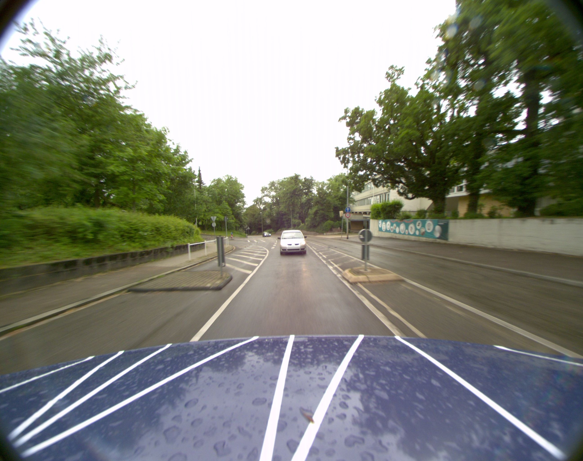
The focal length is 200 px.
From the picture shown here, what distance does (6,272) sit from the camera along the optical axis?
5077 millimetres

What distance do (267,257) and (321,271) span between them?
5.17 meters

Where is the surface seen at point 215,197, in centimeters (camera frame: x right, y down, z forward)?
(-1929, -873, 5088)

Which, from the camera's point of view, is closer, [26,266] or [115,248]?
[26,266]

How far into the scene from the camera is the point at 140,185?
38.9 feet

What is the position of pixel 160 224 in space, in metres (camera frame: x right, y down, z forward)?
(-7.90, -0.53, 12.28)

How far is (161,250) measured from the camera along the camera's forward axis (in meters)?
10.9

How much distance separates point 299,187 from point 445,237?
1480 inches

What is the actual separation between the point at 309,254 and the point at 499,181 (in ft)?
33.8

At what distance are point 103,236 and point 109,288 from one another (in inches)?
125

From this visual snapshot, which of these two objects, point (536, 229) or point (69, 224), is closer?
point (69, 224)

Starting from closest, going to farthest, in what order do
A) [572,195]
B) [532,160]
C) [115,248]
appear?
[115,248] < [532,160] < [572,195]

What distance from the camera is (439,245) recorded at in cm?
1451

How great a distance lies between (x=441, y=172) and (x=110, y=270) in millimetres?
20141

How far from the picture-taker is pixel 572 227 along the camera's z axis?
756 centimetres

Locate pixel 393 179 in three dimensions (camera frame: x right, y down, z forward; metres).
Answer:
(8.76, -4.59, 17.84)

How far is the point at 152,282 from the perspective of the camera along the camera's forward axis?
22.5 feet

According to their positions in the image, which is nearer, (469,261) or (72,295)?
(72,295)

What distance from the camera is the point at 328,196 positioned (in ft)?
139

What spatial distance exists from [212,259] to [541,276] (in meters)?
13.3

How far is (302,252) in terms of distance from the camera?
14.1 metres

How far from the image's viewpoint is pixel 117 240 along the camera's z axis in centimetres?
908

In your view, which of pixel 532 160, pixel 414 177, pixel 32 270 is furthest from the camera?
pixel 414 177
